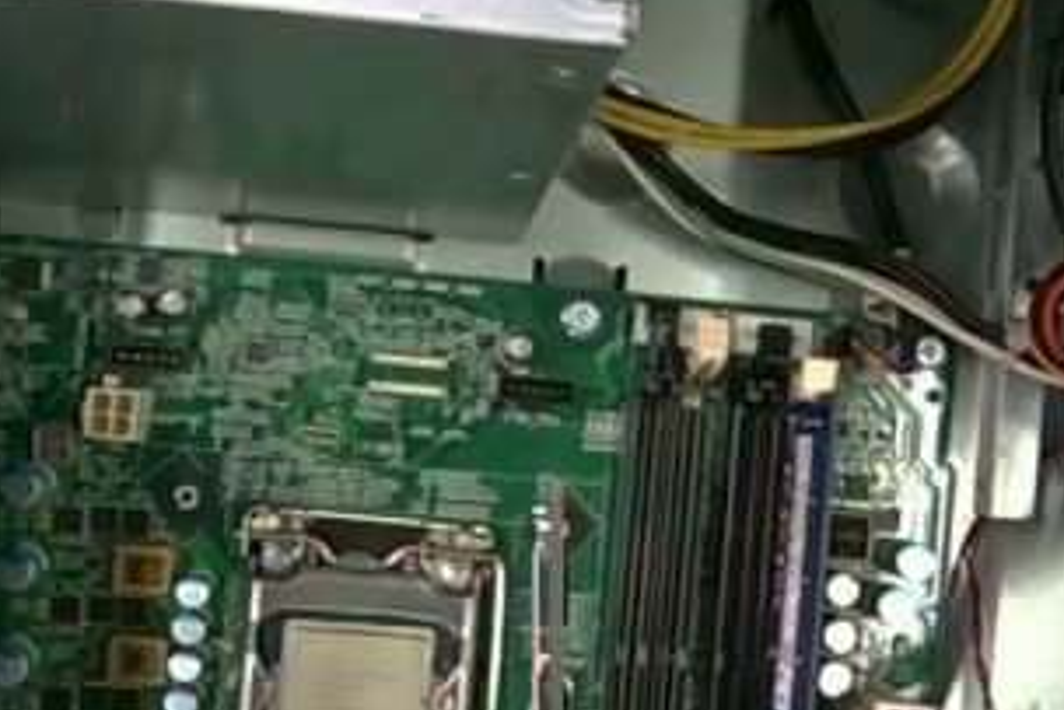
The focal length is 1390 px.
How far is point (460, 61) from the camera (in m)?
0.15
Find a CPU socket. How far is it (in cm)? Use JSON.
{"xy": [372, 648], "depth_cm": 27.5}
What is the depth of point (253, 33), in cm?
15.0
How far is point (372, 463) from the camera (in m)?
0.28
